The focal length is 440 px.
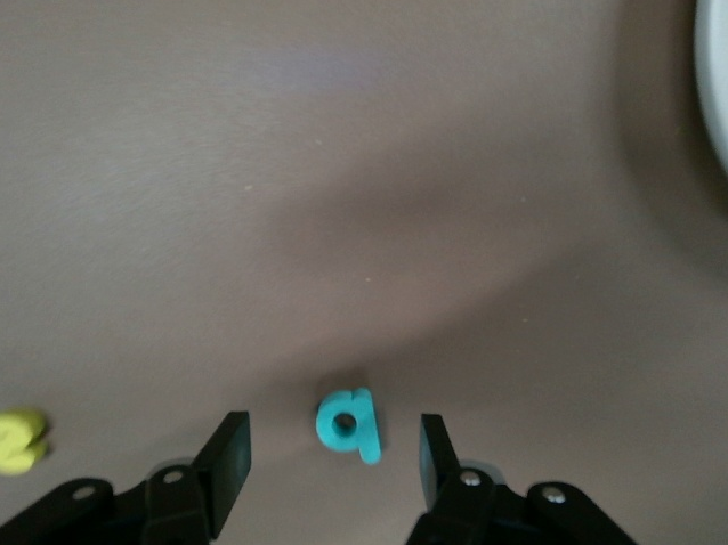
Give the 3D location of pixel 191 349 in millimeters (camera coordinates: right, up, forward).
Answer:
(-70, -31, 180)

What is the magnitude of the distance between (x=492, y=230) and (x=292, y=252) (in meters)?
0.078

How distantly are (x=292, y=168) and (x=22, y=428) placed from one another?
0.151 m

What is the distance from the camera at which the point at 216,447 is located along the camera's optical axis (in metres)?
0.130

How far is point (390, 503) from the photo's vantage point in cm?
19.7

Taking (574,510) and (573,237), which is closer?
(574,510)

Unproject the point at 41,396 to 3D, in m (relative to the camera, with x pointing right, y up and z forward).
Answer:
(-0.134, -0.052, 0.183)

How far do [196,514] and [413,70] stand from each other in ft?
0.494

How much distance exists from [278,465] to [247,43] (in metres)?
0.169

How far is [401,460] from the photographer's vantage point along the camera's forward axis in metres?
0.192

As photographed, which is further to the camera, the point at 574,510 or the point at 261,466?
the point at 261,466

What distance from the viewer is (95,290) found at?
174 millimetres

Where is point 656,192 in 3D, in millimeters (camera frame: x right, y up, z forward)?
(113, 31, 168)

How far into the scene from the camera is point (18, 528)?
0.095 m

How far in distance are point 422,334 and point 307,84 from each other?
0.105 m

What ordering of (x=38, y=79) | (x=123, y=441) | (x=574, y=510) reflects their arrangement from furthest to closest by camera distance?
1. (x=123, y=441)
2. (x=38, y=79)
3. (x=574, y=510)

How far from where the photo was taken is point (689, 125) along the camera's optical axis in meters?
0.163

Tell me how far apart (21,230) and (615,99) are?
229 mm

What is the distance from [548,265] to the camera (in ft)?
0.573

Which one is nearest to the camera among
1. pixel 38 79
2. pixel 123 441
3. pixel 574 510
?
pixel 574 510

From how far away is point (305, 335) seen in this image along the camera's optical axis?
0.179 meters

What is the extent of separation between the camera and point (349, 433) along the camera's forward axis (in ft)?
0.597

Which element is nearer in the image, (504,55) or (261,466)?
(504,55)
